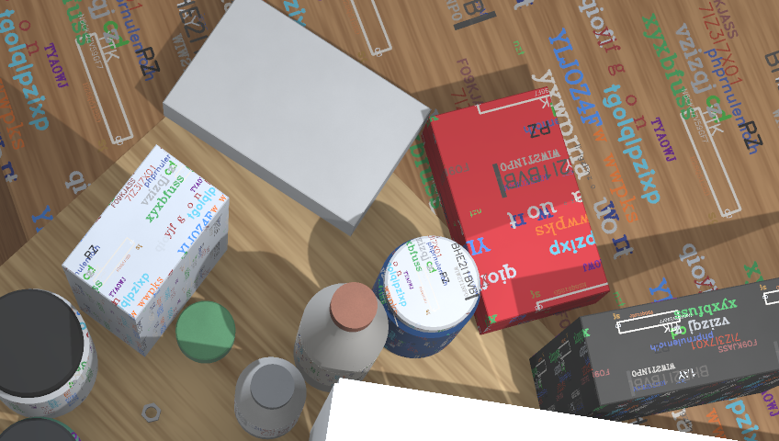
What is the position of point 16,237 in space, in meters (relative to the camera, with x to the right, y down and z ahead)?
(-0.422, 0.019, 2.268)

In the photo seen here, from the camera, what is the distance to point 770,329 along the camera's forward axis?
1316 mm

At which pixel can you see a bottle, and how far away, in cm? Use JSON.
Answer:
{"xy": [340, 334], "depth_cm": 131.6}

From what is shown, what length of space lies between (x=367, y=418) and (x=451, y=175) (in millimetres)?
332

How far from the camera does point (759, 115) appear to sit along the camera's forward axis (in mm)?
1574

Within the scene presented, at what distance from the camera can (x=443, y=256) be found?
1.39 metres

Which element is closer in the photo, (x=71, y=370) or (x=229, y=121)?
(x=71, y=370)

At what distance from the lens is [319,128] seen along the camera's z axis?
1.50m

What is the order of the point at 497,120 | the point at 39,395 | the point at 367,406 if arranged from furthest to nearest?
1. the point at 497,120
2. the point at 39,395
3. the point at 367,406

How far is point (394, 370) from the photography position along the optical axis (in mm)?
1508

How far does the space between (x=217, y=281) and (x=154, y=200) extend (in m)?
0.20

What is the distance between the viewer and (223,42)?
1505mm

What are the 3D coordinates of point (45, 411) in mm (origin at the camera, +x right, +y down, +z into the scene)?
(-245, 136, 1423)

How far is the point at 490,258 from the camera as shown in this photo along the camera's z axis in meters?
1.47

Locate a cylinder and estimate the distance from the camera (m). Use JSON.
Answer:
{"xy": [205, 332], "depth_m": 1.480}

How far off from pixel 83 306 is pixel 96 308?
0.187 feet

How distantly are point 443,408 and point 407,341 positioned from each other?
0.24 m

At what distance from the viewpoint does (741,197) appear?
1.56 meters

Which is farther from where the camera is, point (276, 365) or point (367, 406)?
point (276, 365)
